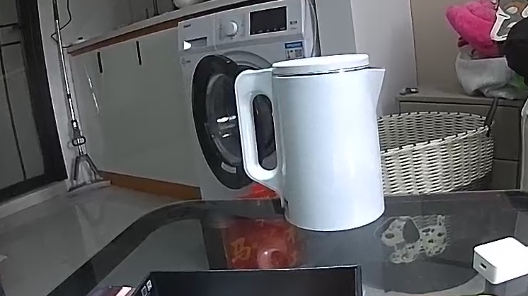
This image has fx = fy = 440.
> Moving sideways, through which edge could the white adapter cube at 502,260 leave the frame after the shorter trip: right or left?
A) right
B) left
A
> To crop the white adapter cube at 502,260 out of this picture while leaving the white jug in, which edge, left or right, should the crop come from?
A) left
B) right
B
